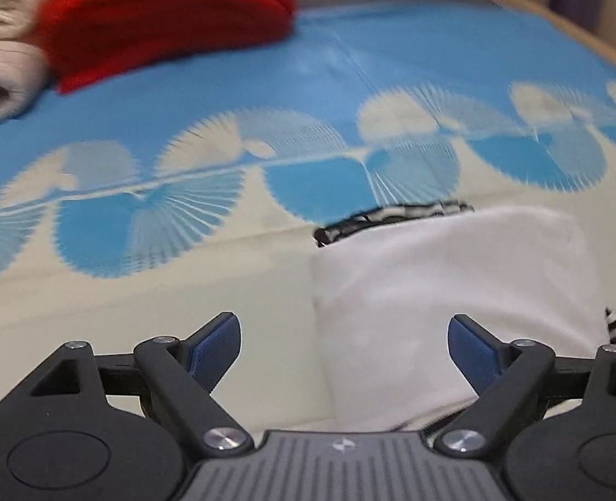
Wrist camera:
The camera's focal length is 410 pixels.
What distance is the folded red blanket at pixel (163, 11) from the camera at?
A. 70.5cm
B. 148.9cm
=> A. 70.5cm
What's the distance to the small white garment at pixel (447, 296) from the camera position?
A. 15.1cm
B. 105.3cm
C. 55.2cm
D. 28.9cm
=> D. 28.9cm
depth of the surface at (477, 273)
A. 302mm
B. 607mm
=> A. 302mm
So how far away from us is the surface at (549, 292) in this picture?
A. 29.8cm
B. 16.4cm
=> A. 29.8cm
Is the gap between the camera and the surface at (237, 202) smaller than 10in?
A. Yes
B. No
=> B. No
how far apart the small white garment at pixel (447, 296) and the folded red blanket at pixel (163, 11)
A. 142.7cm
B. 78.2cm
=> B. 78.2cm
